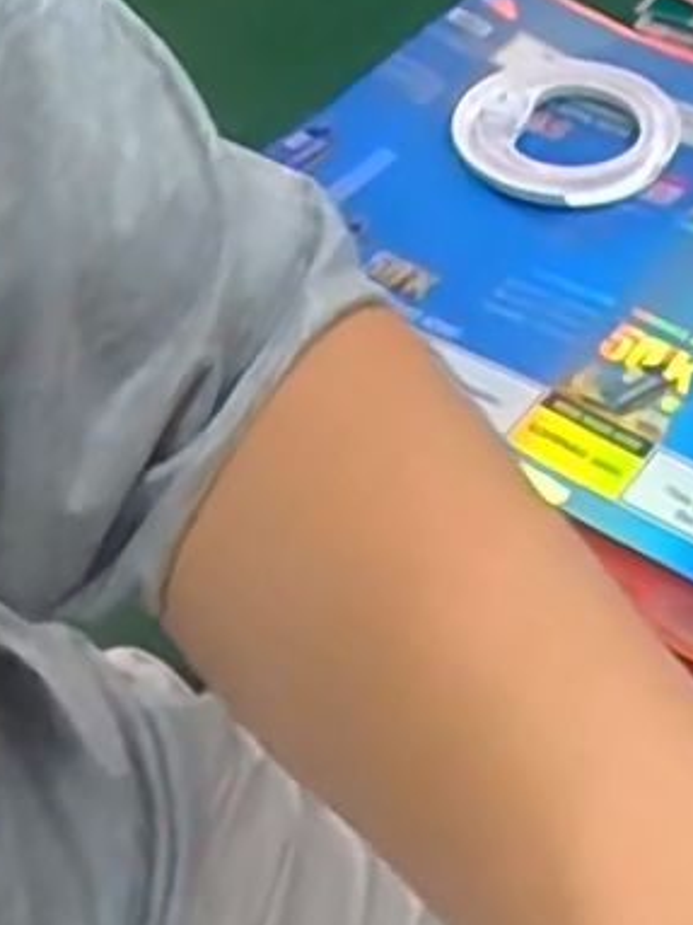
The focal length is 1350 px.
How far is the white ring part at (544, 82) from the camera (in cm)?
83.1
